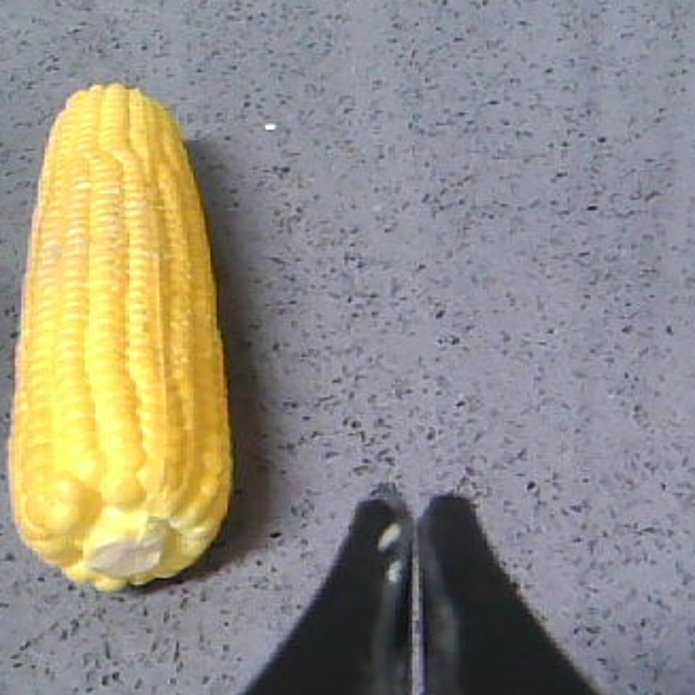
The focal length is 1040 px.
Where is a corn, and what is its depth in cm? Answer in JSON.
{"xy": [120, 438], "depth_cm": 22.8}
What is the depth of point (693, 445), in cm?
26.6
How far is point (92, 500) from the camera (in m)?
0.225
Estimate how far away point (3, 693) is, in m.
0.244
